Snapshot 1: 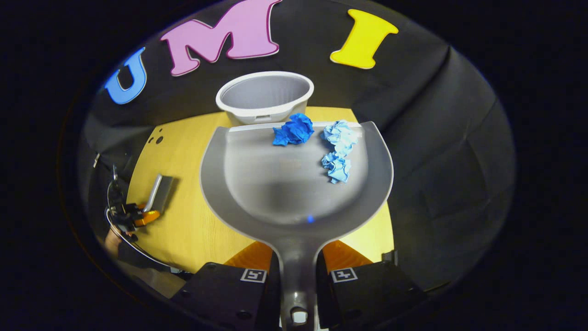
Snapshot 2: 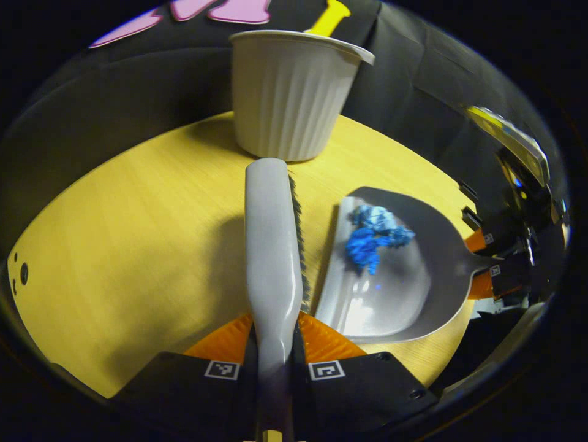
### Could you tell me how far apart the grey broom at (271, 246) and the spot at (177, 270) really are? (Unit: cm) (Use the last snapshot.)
11.7

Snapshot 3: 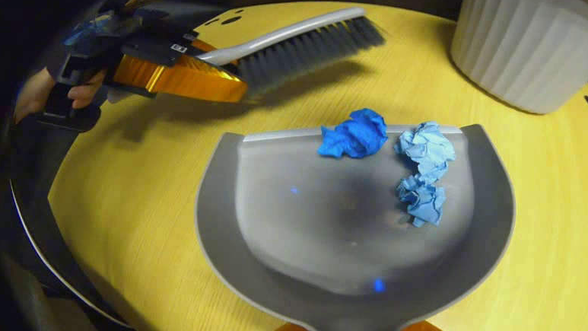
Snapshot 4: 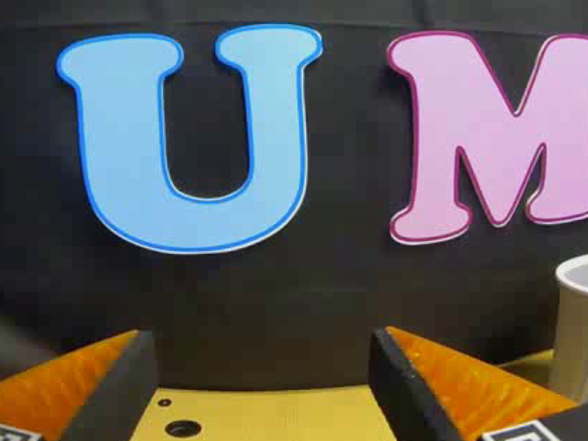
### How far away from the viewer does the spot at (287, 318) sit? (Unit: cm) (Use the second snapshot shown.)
9.7

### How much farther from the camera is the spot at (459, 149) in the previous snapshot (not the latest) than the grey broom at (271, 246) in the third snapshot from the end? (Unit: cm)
4.1

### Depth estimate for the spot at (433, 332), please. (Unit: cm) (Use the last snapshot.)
68.6

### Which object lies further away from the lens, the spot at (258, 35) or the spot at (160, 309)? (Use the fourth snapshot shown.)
spot at (160, 309)

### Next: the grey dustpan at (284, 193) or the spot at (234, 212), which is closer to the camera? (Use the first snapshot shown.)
spot at (234, 212)

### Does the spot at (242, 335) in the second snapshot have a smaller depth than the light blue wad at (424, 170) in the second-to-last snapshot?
yes

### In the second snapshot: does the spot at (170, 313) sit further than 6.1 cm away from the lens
yes

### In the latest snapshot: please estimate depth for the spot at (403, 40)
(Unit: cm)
55.6

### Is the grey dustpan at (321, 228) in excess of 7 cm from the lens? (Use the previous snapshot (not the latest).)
yes

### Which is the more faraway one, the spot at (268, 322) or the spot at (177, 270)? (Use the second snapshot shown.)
spot at (177, 270)

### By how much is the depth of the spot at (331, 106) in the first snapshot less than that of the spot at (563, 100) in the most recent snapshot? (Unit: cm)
16.6

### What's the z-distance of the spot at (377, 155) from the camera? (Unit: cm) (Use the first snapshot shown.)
14.9

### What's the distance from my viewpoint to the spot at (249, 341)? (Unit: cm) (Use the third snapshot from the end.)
9.2

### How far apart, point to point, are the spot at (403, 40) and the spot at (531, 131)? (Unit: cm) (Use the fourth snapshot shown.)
25.1

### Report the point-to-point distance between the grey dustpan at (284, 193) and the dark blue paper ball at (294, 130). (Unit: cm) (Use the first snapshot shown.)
8.2

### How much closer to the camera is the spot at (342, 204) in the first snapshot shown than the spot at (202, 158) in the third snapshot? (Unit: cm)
11.7

